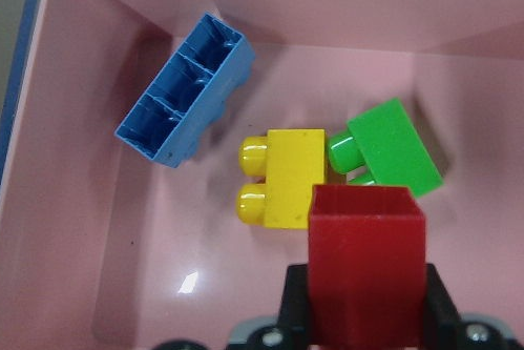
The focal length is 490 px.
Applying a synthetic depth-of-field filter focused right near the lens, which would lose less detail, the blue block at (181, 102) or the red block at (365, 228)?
The red block.

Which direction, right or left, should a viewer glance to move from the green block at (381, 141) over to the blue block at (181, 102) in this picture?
Left.

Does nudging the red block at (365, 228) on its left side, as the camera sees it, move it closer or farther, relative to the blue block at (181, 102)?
Farther.

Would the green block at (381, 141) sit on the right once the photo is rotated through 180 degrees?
No.

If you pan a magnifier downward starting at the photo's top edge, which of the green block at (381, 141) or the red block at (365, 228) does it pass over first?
The green block.

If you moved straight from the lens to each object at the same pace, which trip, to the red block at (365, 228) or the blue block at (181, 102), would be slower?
The blue block.

